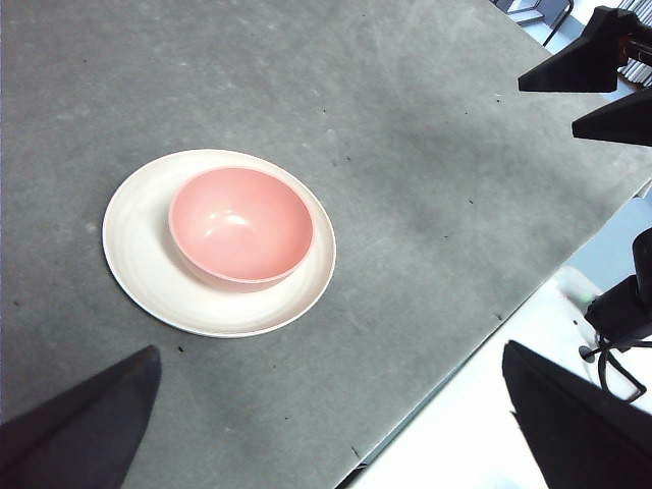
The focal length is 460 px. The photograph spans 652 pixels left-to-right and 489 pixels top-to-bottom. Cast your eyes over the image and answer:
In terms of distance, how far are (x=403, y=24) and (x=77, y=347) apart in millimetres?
715

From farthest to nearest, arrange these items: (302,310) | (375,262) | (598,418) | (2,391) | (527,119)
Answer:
(527,119) → (375,262) → (302,310) → (2,391) → (598,418)

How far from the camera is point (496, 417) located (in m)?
0.422

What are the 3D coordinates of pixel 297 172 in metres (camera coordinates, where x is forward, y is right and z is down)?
(0.520, -0.040, -0.082)

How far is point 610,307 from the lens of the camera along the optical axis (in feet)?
1.624

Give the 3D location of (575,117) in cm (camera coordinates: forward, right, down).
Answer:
(80.5, 41.8, -22.1)

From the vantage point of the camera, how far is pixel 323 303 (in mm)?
434

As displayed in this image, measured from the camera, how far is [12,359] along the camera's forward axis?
0.326 m

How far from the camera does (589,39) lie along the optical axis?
30.2 cm

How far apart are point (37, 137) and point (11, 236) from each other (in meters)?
0.115

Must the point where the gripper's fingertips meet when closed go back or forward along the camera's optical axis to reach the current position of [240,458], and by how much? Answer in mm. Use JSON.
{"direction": "forward", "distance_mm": 213}

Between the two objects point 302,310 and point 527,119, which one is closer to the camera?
point 302,310

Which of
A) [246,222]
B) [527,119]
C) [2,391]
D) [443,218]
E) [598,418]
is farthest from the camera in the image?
[527,119]

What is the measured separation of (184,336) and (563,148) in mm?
643

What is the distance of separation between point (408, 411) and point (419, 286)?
13.1 cm

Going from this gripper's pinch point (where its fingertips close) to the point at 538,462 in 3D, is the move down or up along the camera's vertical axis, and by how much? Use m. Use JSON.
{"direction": "down", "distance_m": 0.020}

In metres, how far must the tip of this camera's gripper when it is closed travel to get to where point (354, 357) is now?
0.298

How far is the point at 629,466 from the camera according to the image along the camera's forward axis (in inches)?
3.00

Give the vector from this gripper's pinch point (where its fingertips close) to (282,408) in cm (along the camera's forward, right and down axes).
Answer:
(24.3, -4.1, 9.9)

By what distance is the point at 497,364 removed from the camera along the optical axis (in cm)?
45.4

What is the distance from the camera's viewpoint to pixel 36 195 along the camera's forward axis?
40.5 centimetres

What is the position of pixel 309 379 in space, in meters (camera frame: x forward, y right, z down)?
(0.387, -0.020, 0.112)

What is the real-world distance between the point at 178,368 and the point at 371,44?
22.80 inches

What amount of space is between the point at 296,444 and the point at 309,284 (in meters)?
0.137

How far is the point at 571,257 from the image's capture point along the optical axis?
0.585 meters

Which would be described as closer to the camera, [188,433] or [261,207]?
[188,433]

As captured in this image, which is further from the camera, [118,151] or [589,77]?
[118,151]
